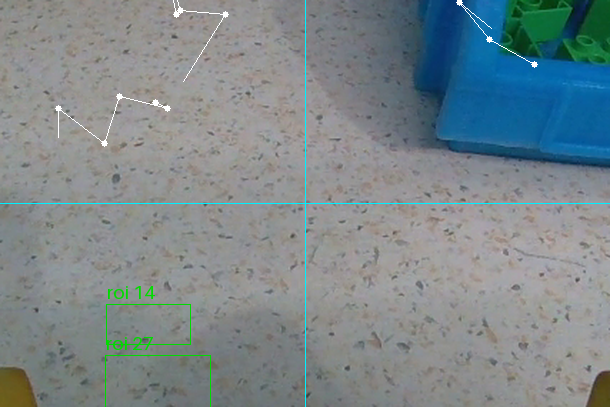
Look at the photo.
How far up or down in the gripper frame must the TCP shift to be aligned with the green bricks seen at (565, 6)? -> Looks like 3.0 cm up.
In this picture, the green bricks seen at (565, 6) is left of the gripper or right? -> Should be right.
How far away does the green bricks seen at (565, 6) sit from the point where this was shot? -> 29.4 cm.
